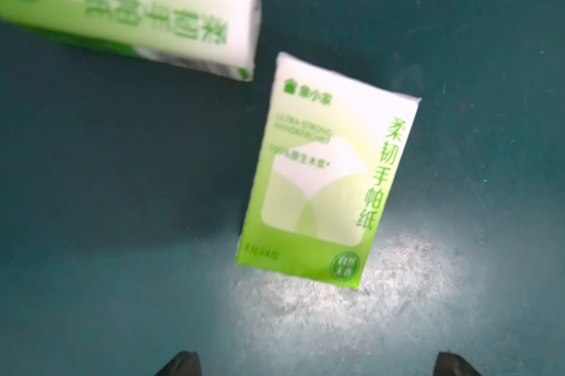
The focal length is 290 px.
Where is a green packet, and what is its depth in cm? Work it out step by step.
Location: (338, 125)
Endpoints: (285, 273), (349, 78)
Span in the image = sqrt((349 - 285)^2 + (273 - 78)^2) = 205 px
True span ≈ 6.9 cm
Depth = focal length * true span / span in the image = 290 * 6.9 / 205 = 9.8 cm
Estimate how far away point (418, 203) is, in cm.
13.8
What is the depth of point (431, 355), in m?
0.162
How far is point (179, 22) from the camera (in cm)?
8.5
